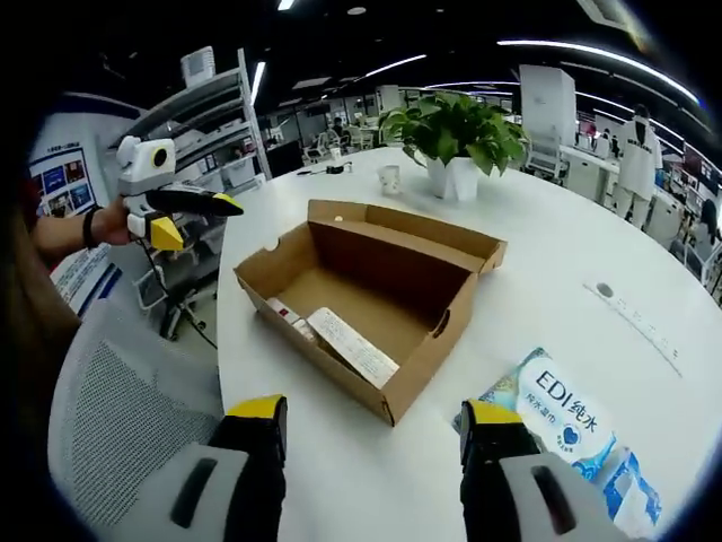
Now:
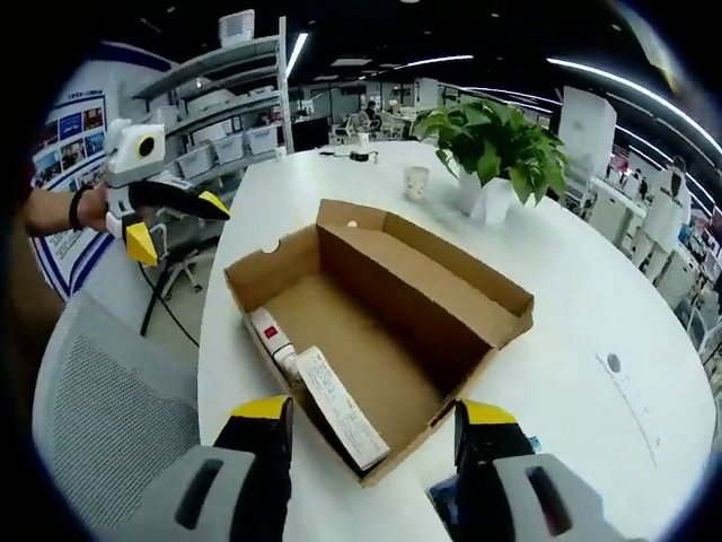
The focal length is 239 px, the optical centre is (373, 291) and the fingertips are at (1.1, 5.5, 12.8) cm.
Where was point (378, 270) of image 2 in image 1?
[368, 242]
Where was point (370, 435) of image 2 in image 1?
[382, 360]
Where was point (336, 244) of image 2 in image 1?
[328, 232]
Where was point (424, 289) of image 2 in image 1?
[410, 246]
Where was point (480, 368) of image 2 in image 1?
[466, 295]
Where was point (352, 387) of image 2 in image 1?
[361, 330]
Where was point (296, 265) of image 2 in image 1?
[296, 261]
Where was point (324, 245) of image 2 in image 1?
[317, 238]
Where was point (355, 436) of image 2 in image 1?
[370, 364]
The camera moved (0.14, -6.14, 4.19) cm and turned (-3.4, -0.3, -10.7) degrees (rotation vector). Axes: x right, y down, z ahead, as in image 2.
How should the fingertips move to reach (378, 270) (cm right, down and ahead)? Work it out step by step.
Match in image 1: (368, 242)
Lens distortion: small
Without the rotation = (368, 242) rotated by (3.4, 0.3, 10.7) degrees = (380, 227)
Parallax in y = 227 − 270 = -43 px
Pixels from centre = 227 − 291 = -64 px
Depth = (focal length × move down − pixels from centre × move ahead) / parallax = (239 × (-6.14) − (-64) × 4.19) / (-43) = (-1467.46 − (-268.16)) / (-43) = -1199.3 / (-43) = 27.9 cm
Right of the camera = (x − centre x) × depth / focal length = (378 − 373) × 27.9 / 239 = 0.6 cm
Down from the camera = (y − centre y) × depth / focal length = (270 − 291) × 27.9 / 239 = -2.5 cm
From the fingertips = (right, down, depth) − fingertips = (0.6, -2.5, 27.9) − (1.1, 5.5, 12.8) = (-0.5, -8.0, 15.1) cm
Would the fingertips close on that exact spot? no
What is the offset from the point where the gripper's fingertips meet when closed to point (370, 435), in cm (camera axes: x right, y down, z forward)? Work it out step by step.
Match in image 1: (382, 360)
Lens distortion: too large to triangulate
Depth ≈ 15.9 cm
Right of the camera ≈ -0.2 cm
Down from the camera ≈ 11.0 cm
From the fingertips = (right, down, depth) − fingertips = (-0.2, 11.0, 15.9) − (1.1, 5.5, 12.8) = (-1.3, 5.5, 3.1) cm
Would the fingertips close on that exact spot? no
